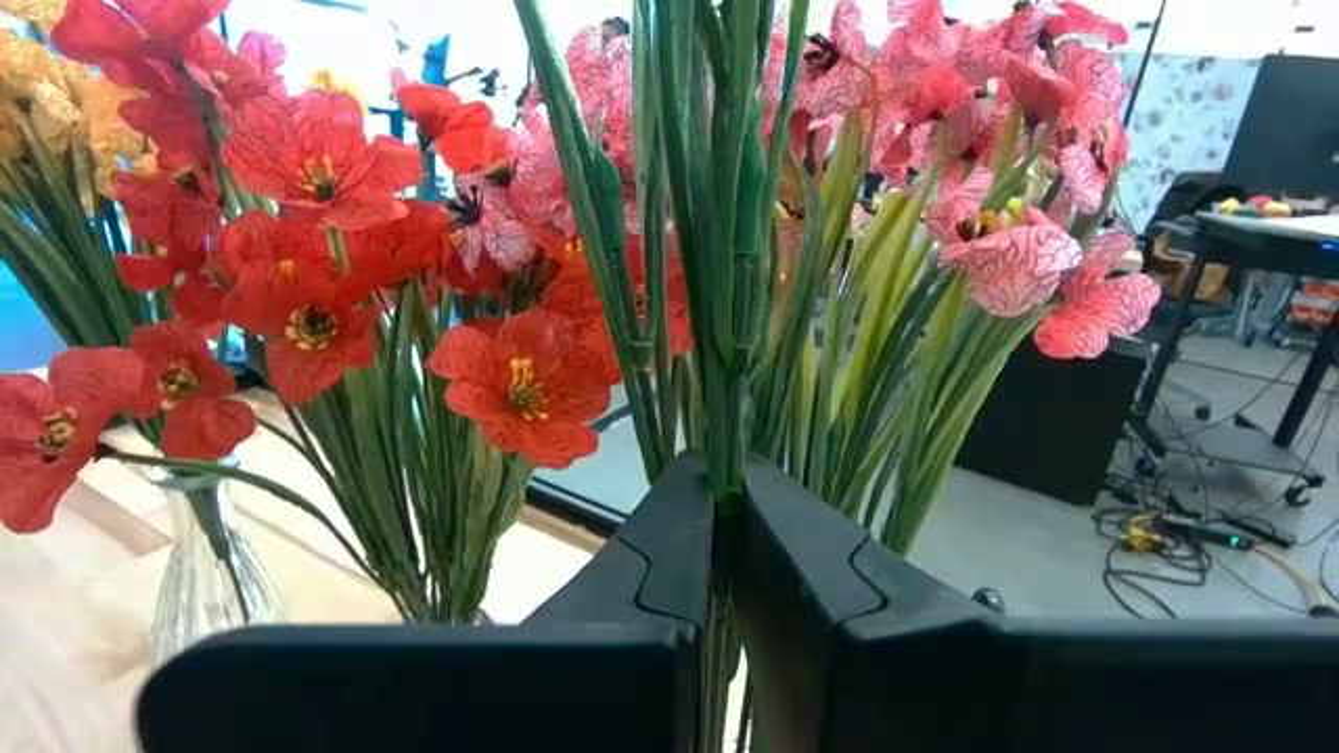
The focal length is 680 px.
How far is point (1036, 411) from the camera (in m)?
2.314
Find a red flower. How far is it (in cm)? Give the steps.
Position in the image: (528, 390)
Edge pixels: (494, 334), (565, 465)
Size in pixels = √((565 − 494)² + (465 − 334)²) = 149 px
True size ≈ 3.1 cm
Distance from the camera = focal length × true size / size in pixels = 680 × 3.1 / 149 = 14.1 cm
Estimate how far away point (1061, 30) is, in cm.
14.2
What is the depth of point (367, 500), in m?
0.208
